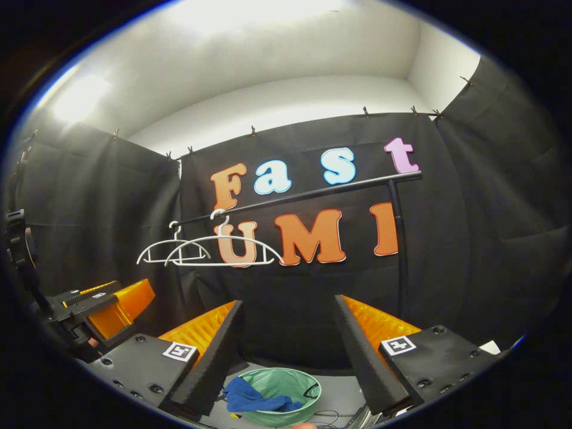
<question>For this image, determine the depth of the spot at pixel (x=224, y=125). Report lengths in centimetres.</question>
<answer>174.2 centimetres</answer>
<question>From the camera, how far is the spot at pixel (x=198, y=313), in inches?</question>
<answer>47.7 inches</answer>
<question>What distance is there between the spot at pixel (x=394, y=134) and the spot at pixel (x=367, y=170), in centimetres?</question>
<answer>36.3 centimetres</answer>
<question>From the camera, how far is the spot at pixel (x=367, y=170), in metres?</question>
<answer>1.008 metres</answer>
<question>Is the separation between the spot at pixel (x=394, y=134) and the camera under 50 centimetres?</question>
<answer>nope</answer>
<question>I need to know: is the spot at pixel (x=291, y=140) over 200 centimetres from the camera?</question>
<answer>nope</answer>
